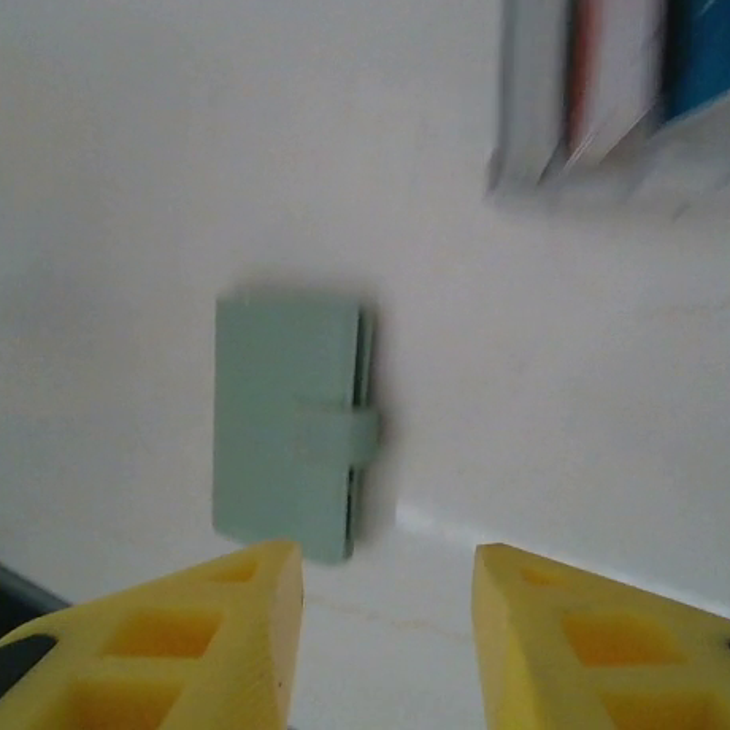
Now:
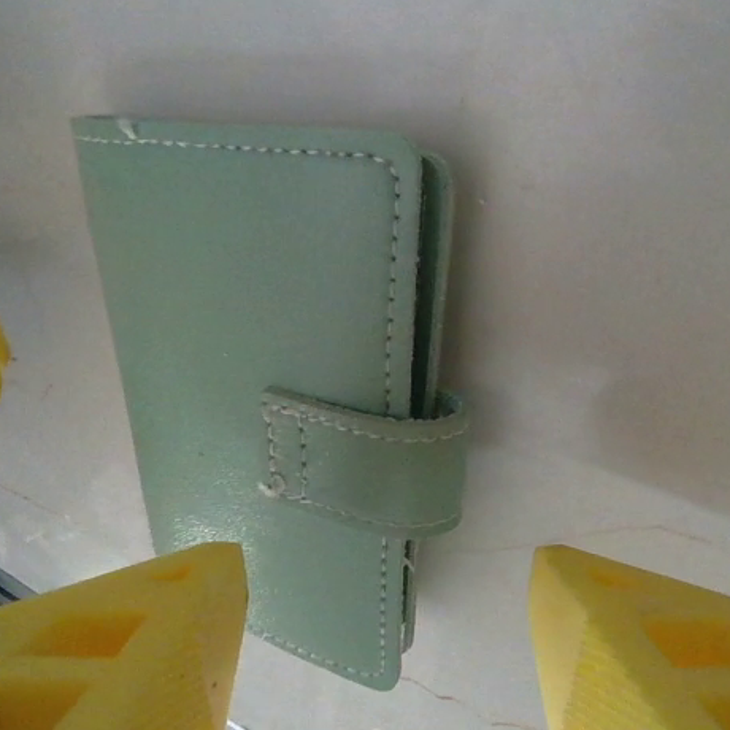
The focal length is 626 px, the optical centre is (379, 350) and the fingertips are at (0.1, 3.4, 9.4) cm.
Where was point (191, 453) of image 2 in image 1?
[252, 443]
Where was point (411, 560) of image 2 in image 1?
[353, 483]
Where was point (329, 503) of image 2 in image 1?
[318, 454]
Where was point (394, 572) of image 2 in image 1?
[339, 491]
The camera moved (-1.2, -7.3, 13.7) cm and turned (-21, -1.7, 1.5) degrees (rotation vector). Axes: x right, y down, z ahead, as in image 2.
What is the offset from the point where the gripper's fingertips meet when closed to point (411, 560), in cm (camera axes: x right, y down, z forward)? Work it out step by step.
Match in image 1: (353, 483)
Lens distortion: small
Corrected for the turn = (353, 483) rotated by (21, 1.7, -1.5) degrees = (372, 251)
Parallax in y = 251 - 560 = -309 px
Pixels from centre = 251 - 350 = -99 px
Depth = (focal length × move down - pixels from centre × move ahead) / parallax = (626 × (-7.3) - (-99) × 13.7) / (-309) = (-4569.8 - (-1356.3)) / (-309) = -3213.5 / (-309) = 10.4 cm
Right of the camera = (x - centre x) × depth / focal length = (411 - 379) × 10.4 / 626 = 0.5 cm
Down from the camera = (y - centre y) × depth / focal length = (560 - 350) × 10.4 / 626 = 3.5 cm
Offset = (right, down, depth) - fingertips = (0.5, 3.5, 10.4) - (0.1, 3.4, 9.4) = (0.4, 0.1, 1.0) cm
Between the fingers? maybe
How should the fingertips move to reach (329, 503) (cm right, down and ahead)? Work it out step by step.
Match in image 1: (318, 454)
Lens distortion: small
Corrected for the turn = (318, 454) rotated by (21, 1.7, -1.5) degrees = (336, 223)
Parallax in y = 223 - 503 = -280 px
Pixels from centre = 223 - 350 = -127 px
Depth = (focal length × move down - pixels from centre × move ahead) / parallax = (626 × (-7.3) - (-127) × 13.7) / (-280) = (-4569.8 - (-1739.9)) / (-280) = -2829.9 / (-280) = 10.1 cm
Right of the camera = (x - centre x) × depth / focal length = (329 - 379) × 10.1 / 626 = -0.8 cm
Down from the camera = (y - centre y) × depth / focal length = (503 - 350) × 10.1 / 626 = 2.5 cm
Offset = (right, down, depth) - fingertips = (-0.8, 2.5, 10.1) - (0.1, 3.4, 9.4) = (-0.9, -0.9, 0.7) cm
Between the fingers? maybe
